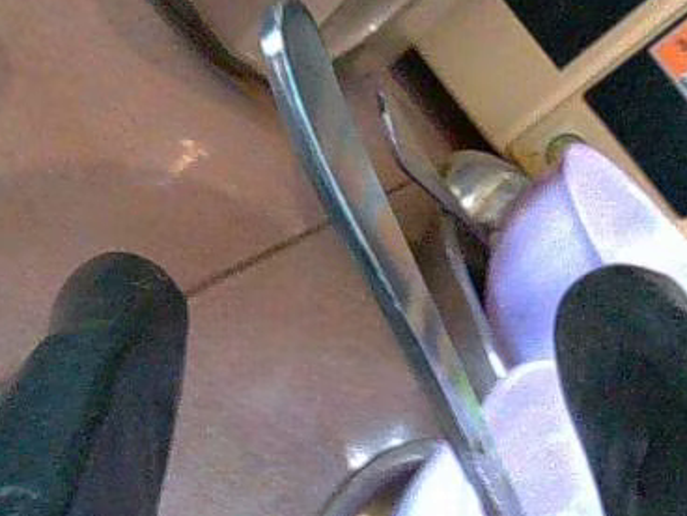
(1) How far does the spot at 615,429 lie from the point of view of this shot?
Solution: 3.4 inches
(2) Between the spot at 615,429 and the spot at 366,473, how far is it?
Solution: 4.4 inches
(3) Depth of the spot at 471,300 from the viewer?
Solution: 9.0 inches
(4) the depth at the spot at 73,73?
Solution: 7.8 inches
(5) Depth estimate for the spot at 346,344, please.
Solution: 8.6 inches
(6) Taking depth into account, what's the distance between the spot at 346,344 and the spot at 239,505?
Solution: 2.8 inches
